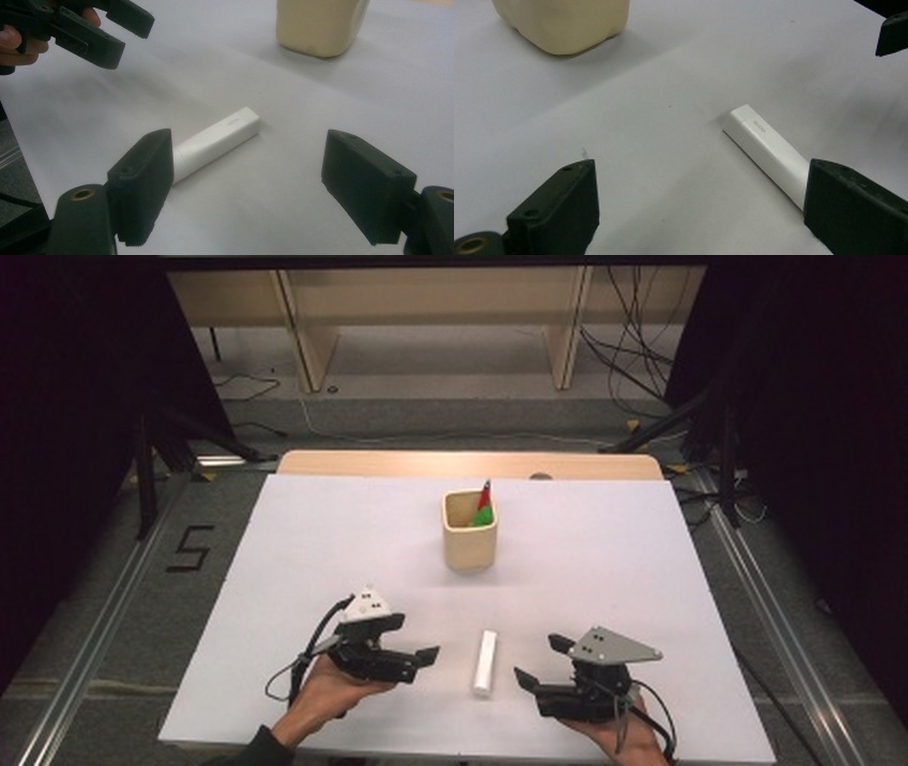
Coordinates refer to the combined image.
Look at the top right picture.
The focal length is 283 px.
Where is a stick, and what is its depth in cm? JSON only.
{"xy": [767, 150], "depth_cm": 18.3}
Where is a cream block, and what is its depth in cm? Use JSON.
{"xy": [563, 22], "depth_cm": 18.8}
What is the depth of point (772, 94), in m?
0.25
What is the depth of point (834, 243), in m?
0.08
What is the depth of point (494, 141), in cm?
16.7
